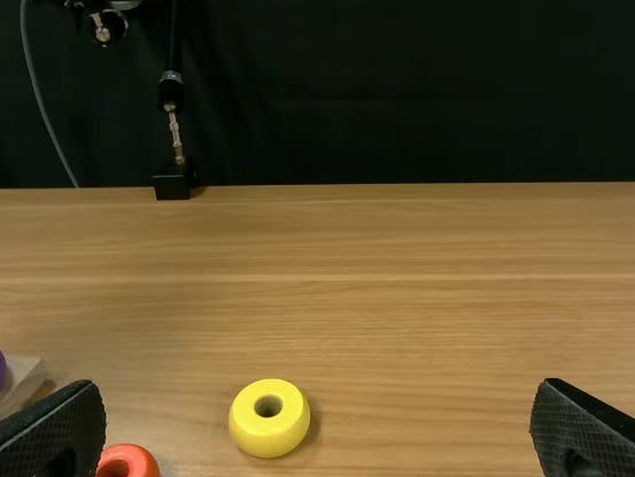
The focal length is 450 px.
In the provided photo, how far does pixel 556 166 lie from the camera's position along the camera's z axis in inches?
27.80

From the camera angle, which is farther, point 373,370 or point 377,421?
point 373,370

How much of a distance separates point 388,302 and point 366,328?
0.130ft

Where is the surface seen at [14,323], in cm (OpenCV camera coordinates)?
(-26.1, 7.3, 37.7)

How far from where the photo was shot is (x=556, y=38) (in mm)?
622

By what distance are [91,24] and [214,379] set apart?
43.3cm

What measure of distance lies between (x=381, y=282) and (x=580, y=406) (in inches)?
13.29

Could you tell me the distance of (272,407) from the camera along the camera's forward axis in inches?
10.78

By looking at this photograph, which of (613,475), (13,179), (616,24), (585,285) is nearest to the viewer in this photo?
(613,475)

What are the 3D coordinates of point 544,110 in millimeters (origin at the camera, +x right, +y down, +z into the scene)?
(341, -191, 668)

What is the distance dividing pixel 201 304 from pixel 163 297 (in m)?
0.039

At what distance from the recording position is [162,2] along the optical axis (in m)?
0.623

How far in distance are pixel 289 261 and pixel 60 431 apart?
1.217ft

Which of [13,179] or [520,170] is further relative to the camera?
[13,179]

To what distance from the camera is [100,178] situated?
2.520 feet

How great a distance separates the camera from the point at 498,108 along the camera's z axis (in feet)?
2.202

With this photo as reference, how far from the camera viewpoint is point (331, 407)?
0.290 meters

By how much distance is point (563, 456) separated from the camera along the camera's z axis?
82mm

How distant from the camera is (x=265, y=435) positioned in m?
0.249

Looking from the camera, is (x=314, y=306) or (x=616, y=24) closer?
(x=314, y=306)

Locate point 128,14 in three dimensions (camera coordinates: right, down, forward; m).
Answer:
(-0.240, -0.285, 0.561)

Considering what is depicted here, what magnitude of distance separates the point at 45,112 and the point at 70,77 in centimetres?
7.4

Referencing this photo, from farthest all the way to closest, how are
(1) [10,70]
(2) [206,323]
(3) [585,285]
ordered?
(1) [10,70]
(3) [585,285]
(2) [206,323]
